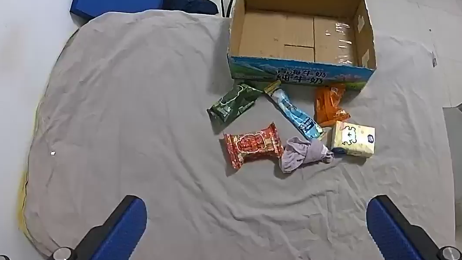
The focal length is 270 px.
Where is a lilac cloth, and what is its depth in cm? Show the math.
Location: (298, 151)
Endpoints: (281, 157), (325, 146)
Apparent size = sqrt((325 - 281)^2 + (157 - 146)^2) = 45 px
Physical size ≈ 8.6 cm
Depth = focal length * physical size / apparent size = 270 * 8.6 / 45 = 51.6 cm
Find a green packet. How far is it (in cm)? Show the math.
Location: (240, 98)
Endpoints: (217, 120), (252, 87)
Apparent size = sqrt((252 - 217)^2 + (120 - 87)^2) = 48 px
Physical size ≈ 9.7 cm
Depth = focal length * physical size / apparent size = 270 * 9.7 / 48 = 54.6 cm
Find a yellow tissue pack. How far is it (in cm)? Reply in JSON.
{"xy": [352, 139], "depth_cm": 49.9}
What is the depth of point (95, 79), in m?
0.574
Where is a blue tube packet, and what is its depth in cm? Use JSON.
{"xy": [296, 116], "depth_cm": 54.1}
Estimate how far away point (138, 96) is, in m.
0.561
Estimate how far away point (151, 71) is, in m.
0.588
